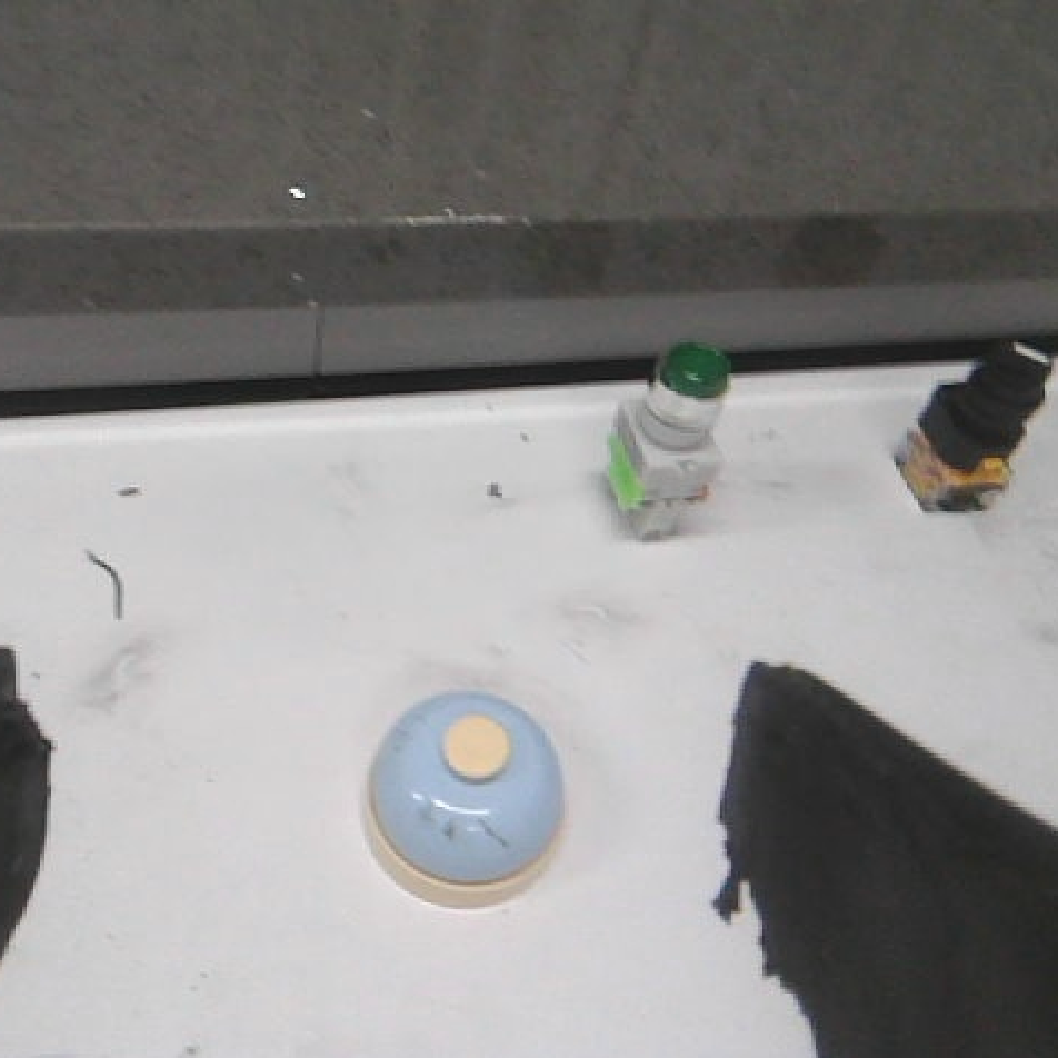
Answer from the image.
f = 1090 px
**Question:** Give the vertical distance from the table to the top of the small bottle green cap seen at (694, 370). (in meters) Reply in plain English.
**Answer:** Its top is 0.083m up.

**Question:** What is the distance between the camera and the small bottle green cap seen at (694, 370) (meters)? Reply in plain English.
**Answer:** 0.380m or so.

